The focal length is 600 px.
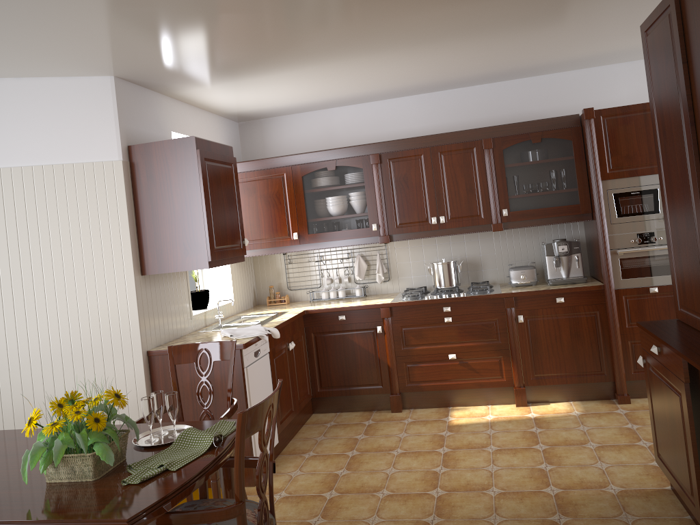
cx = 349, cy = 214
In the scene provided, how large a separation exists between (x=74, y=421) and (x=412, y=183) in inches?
124

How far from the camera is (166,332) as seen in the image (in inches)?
150

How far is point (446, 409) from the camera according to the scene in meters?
4.42

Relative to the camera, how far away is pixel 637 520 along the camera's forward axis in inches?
103

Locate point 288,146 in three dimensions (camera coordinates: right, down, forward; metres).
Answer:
(-0.54, -0.59, 5.30)

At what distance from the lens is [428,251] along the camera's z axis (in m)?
5.04

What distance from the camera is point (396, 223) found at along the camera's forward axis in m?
4.64

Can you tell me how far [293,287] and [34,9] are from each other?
3258mm

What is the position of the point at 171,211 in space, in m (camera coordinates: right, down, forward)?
(-1.05, -0.02, 3.55)

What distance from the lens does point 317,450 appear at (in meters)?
3.88

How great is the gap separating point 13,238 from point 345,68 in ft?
7.27

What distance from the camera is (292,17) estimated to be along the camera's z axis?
2928mm

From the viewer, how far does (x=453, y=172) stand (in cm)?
454

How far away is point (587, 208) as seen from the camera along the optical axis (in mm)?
4341

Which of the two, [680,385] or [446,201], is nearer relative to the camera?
[680,385]

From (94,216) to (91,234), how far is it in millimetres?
103

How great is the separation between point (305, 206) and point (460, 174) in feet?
4.05

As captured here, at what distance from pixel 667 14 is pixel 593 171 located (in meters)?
1.78

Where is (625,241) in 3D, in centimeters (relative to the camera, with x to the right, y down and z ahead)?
(191, 19, 419)

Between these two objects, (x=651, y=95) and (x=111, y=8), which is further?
(x=651, y=95)

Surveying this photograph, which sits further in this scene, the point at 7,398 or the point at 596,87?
the point at 596,87

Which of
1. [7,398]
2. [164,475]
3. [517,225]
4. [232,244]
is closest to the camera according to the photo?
[164,475]

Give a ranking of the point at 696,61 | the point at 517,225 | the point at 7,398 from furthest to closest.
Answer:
1. the point at 517,225
2. the point at 7,398
3. the point at 696,61
